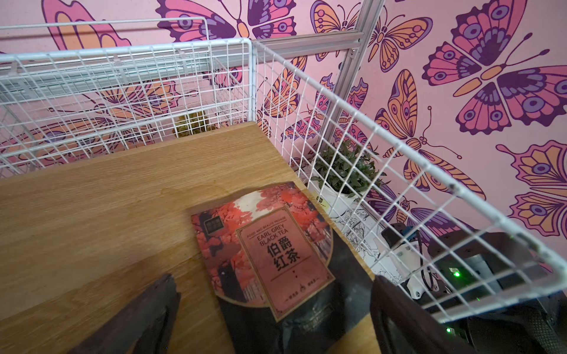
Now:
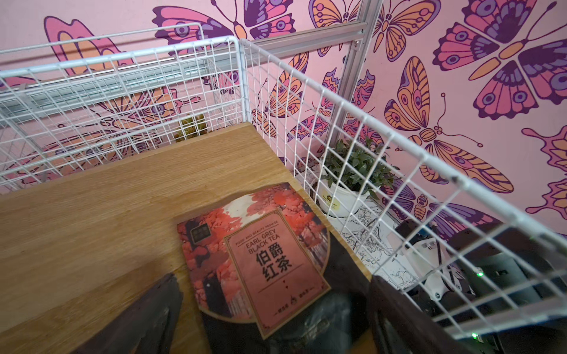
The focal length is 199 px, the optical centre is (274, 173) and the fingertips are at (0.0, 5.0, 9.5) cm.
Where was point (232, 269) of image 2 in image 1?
[245, 259]
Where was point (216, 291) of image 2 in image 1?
[231, 279]
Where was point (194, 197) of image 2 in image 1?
[204, 190]
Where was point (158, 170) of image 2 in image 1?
[166, 163]
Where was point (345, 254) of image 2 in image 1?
[347, 249]
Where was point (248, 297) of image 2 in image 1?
[261, 284]
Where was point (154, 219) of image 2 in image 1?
[165, 210]
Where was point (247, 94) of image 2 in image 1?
[255, 94]
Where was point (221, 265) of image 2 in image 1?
[235, 255]
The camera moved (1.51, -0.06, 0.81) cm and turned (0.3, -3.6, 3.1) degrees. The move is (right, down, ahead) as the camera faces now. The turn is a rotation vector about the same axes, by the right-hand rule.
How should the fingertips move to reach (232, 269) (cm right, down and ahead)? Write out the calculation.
In image 1: (245, 259)
Lens distortion: small
Corrected for the turn = (245, 259) rotated by (-0.3, 3.6, -3.1) degrees = (262, 261)
Parallax in x = 262 - 232 = 30 px
Pixels from centre = 262 - 274 = -12 px
Depth = (focal length × move right - pixels from centre × move ahead) / parallax = (199 × 1.51 - (-12) × 0.81) / 30 = (300.49 - (-9.72)) / 30 = 310.21 / 30 = 10.3 cm
Right of the camera ≈ -2.2 cm
Down from the camera ≈ 4.7 cm
Offset = (right, down, depth) - fingertips = (-2.2, 4.7, 10.3) - (0.0, 5.0, 9.5) = (-2.2, -0.3, 0.8) cm
Between the fingers? maybe
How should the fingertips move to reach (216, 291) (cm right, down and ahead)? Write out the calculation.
In image 1: (231, 279)
Lens distortion: small
Corrected for the turn = (231, 279) rotated by (-0.3, 3.6, -3.1) degrees = (250, 281)
Parallax in x = 250 - 216 = 34 px
Pixels from centre = 250 - 274 = -24 px
Depth = (focal length × move right - pixels from centre × move ahead) / parallax = (199 × 1.51 - (-24) × 0.81) / 34 = (300.49 - (-19.44)) / 34 = 319.93 / 34 = 9.4 cm
Right of the camera ≈ -2.7 cm
Down from the camera ≈ 5.2 cm
Offset = (right, down, depth) - fingertips = (-2.7, 5.2, 9.4) - (0.0, 5.0, 9.5) = (-2.7, 0.2, -0.1) cm
Between the fingers? maybe
